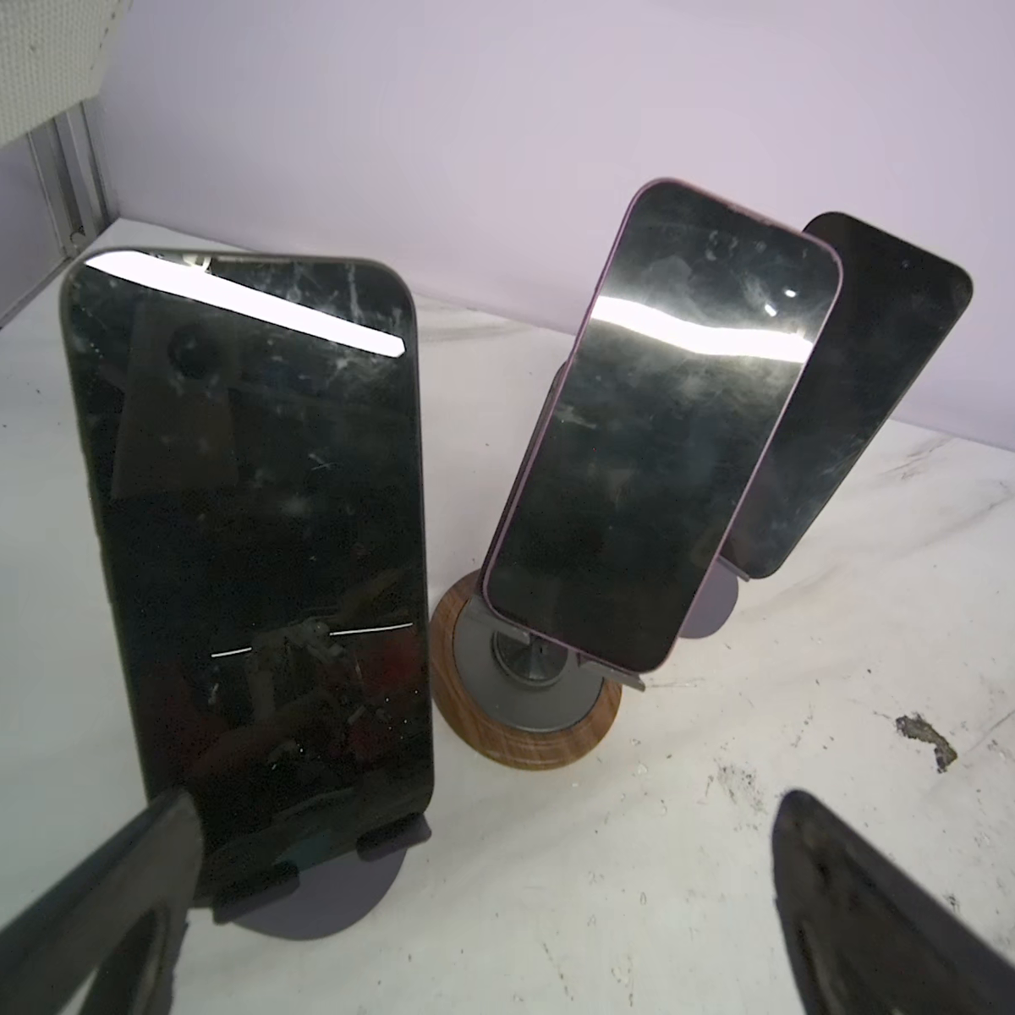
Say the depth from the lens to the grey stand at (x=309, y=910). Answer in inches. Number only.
7.6
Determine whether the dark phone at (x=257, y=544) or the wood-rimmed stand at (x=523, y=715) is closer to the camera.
dark phone
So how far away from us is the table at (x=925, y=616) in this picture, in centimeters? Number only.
35.3
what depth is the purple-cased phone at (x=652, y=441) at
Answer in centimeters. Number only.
19.1
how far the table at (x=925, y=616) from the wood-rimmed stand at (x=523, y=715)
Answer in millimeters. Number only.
278
